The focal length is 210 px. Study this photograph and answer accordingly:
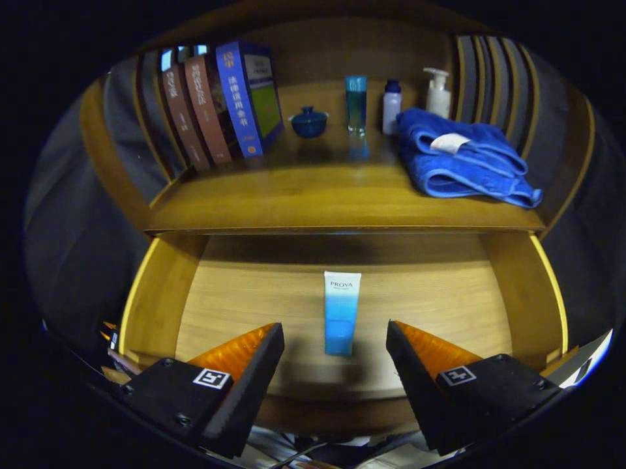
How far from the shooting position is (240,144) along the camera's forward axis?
33.4 centimetres

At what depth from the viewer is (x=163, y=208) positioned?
0.879 feet

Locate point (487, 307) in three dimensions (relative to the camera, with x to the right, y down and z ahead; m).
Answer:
(0.239, 0.114, 0.204)

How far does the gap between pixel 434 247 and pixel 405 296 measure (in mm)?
104

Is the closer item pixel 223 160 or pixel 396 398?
pixel 396 398

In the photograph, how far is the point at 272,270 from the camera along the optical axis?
30.8cm

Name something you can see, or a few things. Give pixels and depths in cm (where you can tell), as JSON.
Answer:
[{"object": "pump bottle", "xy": [439, 91]}, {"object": "folded blue towel", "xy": [464, 163], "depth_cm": 17.4}, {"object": "tall blue bottle", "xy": [356, 104], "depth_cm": 30.8}, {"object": "small white bottle", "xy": [391, 105], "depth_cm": 29.6}, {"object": "wooden drawer", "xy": [164, 293], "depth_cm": 24.3}, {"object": "countertop", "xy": [304, 202], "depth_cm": 22.7}]

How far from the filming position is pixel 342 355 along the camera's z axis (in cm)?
21.0

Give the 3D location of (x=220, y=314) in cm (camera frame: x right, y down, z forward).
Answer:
(-13.9, 13.0, 27.0)

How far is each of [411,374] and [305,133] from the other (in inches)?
15.90

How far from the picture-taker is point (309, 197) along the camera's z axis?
232 millimetres

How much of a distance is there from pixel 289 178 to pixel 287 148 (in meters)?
0.12

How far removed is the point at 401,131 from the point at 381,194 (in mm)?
110

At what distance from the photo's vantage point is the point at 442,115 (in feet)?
0.93

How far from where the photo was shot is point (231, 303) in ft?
0.92

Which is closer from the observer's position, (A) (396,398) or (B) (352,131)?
(A) (396,398)

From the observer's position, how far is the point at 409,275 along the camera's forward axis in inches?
10.48

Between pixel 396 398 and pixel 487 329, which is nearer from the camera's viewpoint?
pixel 396 398
